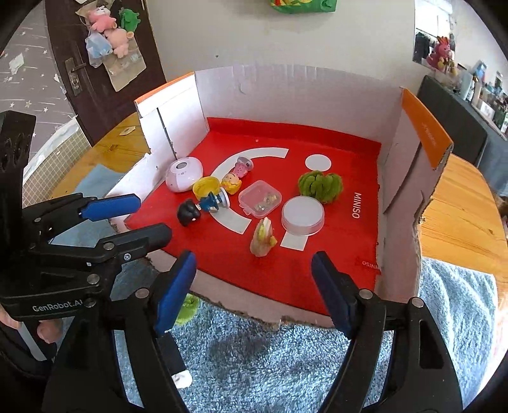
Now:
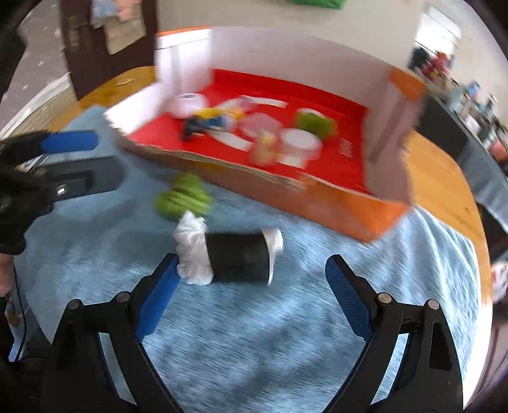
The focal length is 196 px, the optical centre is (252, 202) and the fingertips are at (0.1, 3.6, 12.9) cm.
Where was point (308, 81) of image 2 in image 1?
[310, 120]
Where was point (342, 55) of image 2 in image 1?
[345, 84]
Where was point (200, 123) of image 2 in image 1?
[195, 203]
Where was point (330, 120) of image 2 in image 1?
[333, 177]
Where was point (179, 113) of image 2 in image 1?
[175, 186]
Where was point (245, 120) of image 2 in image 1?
[242, 193]
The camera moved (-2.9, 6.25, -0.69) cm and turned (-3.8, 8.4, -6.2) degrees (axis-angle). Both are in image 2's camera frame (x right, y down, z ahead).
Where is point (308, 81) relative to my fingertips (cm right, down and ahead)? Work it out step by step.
Same point in image 1: (310, 120)
Lens distortion: too large to triangulate
Depth by eye ≈ 23.5 cm
Right of the camera ≈ 8.0 cm
Down from the camera ≈ -17.4 cm
From the fingertips = (right, down, depth) - fingertips = (8.0, -17.4, 23.5) - (0.1, 3.6, 12.9) = (7.9, -21.0, 10.6) cm
Is that point where the fingertips would close? no
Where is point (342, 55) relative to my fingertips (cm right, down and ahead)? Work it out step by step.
Same point in image 1: (345, 84)
Lens distortion: too large to triangulate
Depth by eye ≈ 18.5 cm
Right of the camera ≈ 11.9 cm
Down from the camera ≈ -19.6 cm
From the fingertips = (right, down, depth) - fingertips = (11.9, -19.6, 18.5) - (0.1, 3.6, 12.9) = (11.8, -23.2, 5.6) cm
Is that point where the fingertips would close? no
